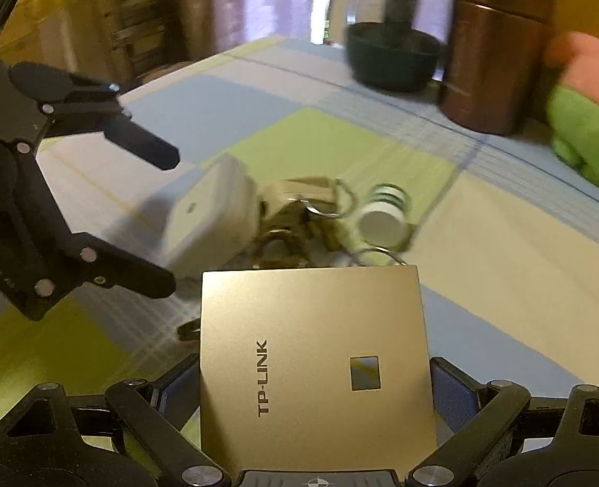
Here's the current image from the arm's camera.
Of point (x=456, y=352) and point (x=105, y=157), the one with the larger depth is point (x=105, y=157).
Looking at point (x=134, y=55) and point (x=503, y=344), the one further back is point (x=134, y=55).
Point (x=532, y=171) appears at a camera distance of 0.329 meters.
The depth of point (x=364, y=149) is 0.337 meters.
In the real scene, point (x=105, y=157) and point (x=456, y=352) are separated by 0.321 meters, point to point.
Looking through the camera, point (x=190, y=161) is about 0.315 meters away.
